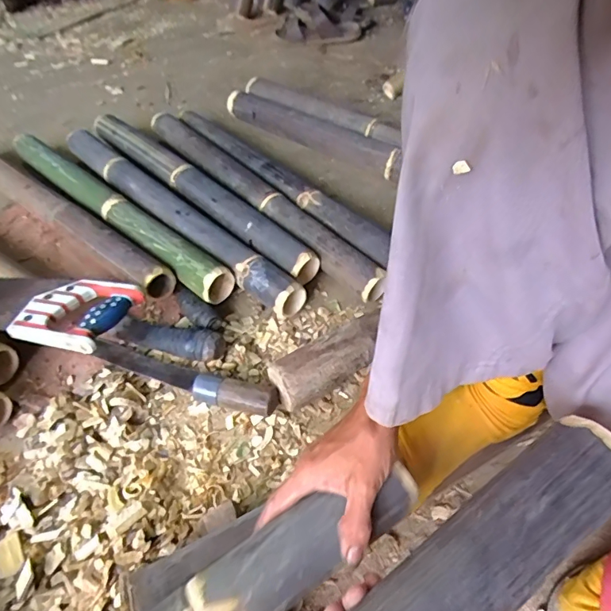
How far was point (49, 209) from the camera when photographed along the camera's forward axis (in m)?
0.802

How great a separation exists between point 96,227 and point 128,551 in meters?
0.489

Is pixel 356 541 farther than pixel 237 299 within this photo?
No

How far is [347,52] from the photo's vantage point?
3.908 ft

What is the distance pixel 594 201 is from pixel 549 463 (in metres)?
0.199

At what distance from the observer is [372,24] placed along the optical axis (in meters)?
1.248

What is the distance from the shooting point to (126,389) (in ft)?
2.006

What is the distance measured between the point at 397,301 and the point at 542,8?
0.148 metres

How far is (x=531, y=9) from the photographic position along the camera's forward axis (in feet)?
0.490

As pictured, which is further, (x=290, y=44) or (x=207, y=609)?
(x=290, y=44)

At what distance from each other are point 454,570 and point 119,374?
0.491 m

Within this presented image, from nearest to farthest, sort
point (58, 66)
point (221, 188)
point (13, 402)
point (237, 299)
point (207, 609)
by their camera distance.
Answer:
point (207, 609) < point (13, 402) < point (237, 299) < point (221, 188) < point (58, 66)

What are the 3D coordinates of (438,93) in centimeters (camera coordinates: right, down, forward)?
(5.1, -8.2, 17.5)

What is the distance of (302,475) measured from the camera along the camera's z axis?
359mm

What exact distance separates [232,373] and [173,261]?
0.201 metres

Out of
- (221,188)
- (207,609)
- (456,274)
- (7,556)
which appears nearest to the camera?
(456,274)

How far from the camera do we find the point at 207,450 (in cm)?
56.8

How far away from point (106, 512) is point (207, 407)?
0.536ft

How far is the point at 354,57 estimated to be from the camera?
1.176 metres

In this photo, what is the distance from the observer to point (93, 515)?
0.512 meters

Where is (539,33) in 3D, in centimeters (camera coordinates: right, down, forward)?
(7.8, -9.0, 15.0)

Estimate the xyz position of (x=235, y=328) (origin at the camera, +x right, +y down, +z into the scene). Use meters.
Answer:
(-0.106, 0.035, 0.681)

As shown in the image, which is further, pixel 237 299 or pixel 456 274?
pixel 237 299
